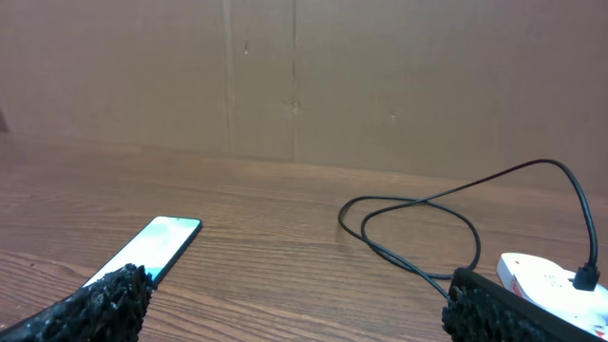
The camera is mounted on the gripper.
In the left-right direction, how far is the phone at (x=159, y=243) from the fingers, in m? Left 0.185 metres
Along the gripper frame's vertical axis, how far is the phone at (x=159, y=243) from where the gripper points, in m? Down 0.180 metres
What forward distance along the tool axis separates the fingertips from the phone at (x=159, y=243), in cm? 24.7 centimetres
